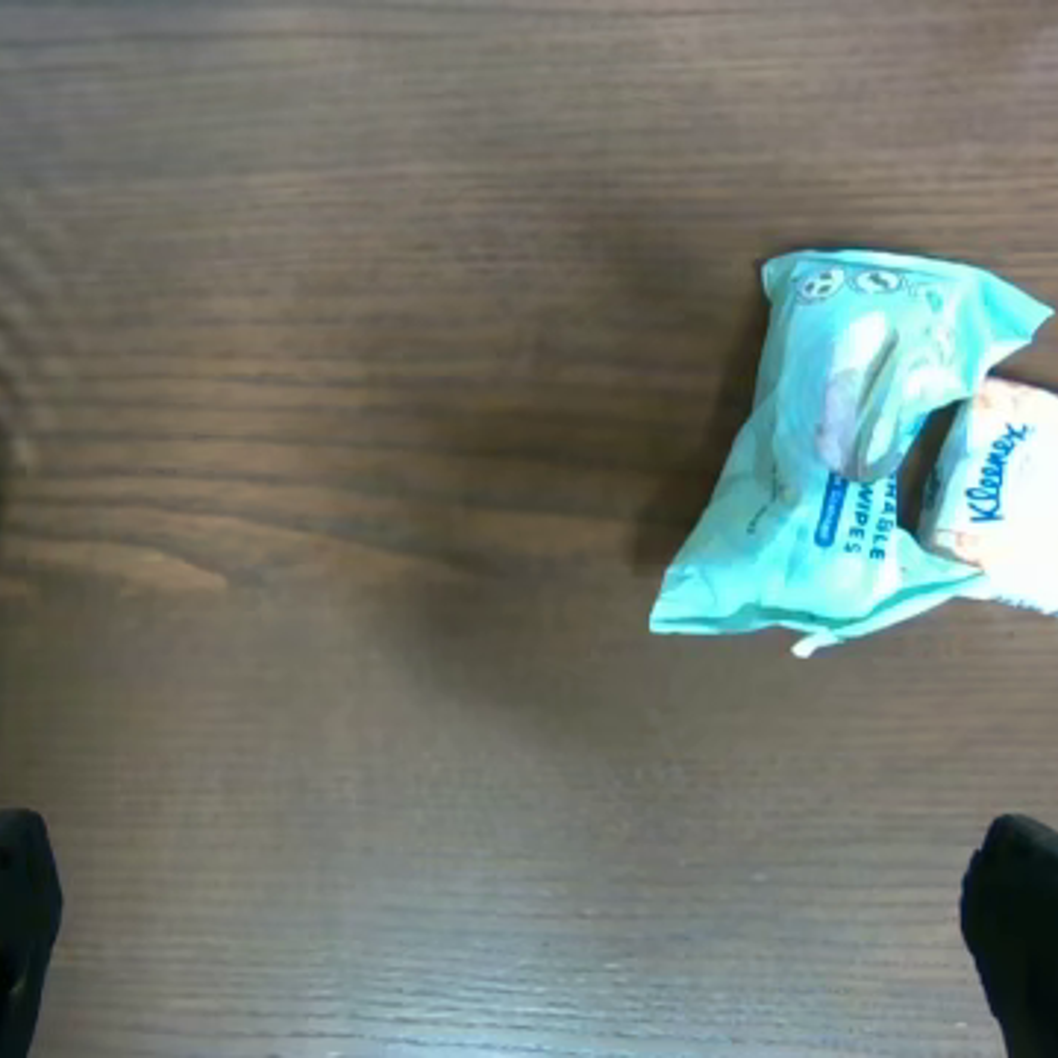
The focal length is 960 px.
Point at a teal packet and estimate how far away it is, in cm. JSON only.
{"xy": [800, 559], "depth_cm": 22.7}
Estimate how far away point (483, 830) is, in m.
0.258
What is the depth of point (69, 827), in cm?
26.8
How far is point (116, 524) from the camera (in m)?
0.289
